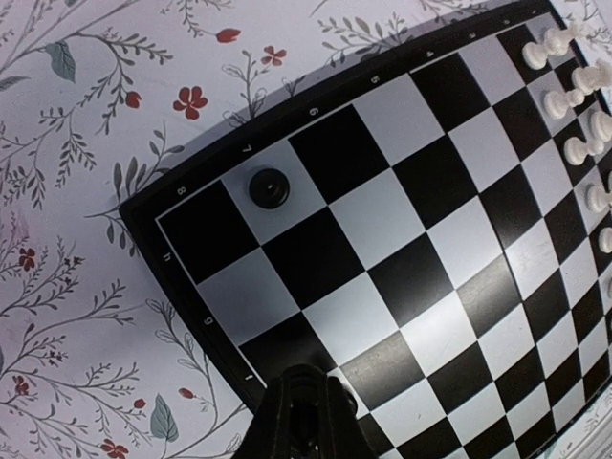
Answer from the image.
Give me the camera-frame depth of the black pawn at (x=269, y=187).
12.7 cm

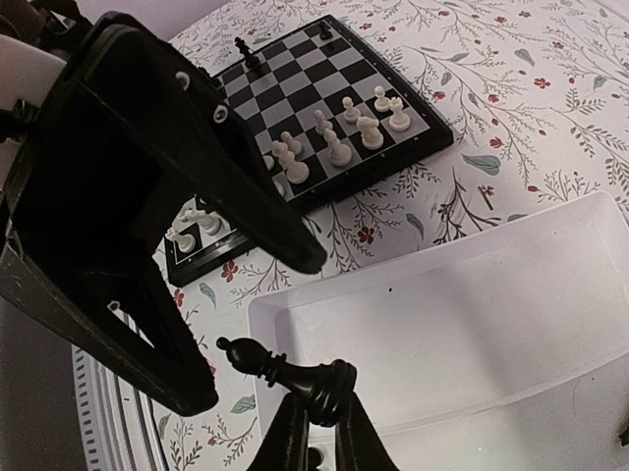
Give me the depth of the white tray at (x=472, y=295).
20.6 cm

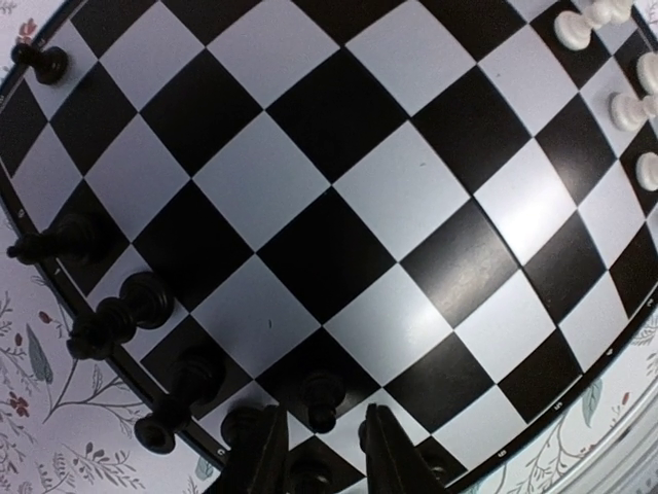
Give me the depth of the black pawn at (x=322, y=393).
10.3 cm

